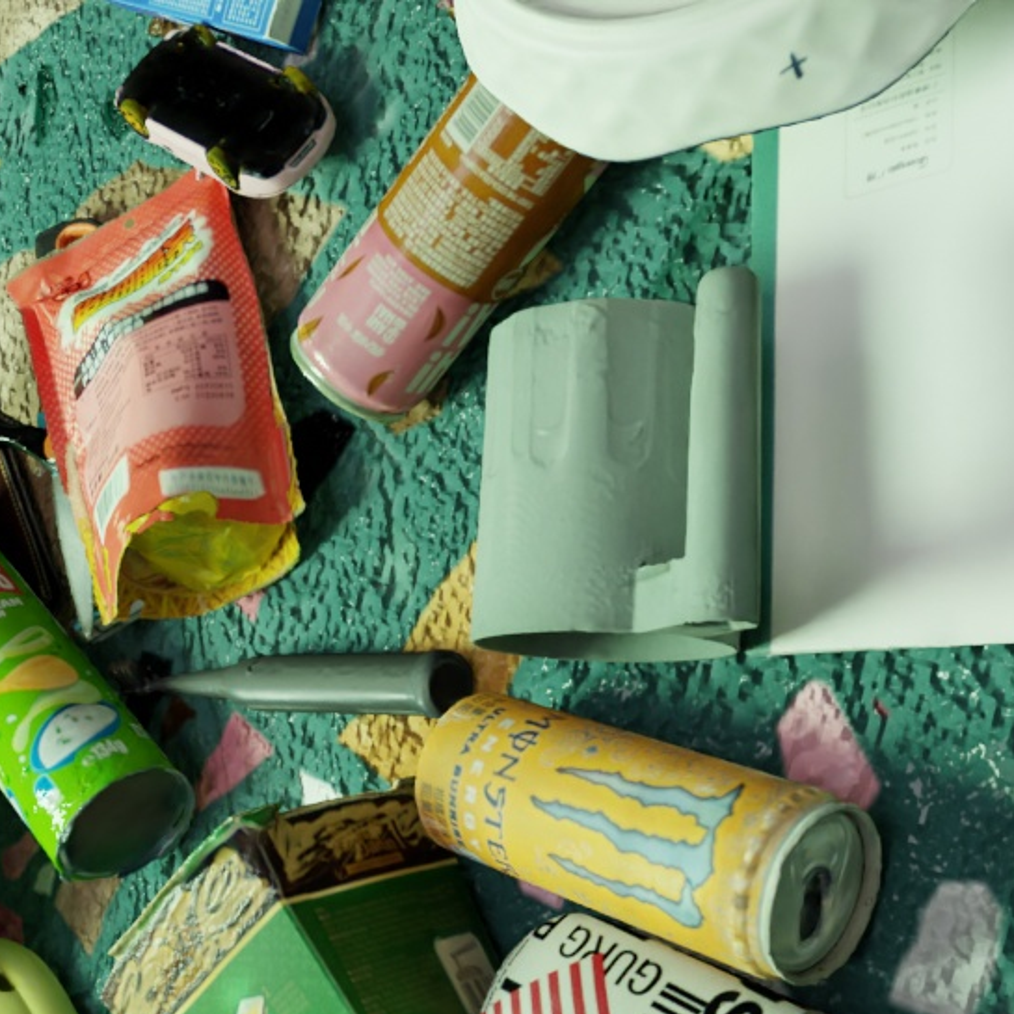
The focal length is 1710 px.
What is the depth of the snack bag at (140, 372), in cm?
75.1
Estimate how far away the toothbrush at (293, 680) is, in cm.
70.8
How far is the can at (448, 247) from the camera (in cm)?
61.9
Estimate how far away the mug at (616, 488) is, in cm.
52.4
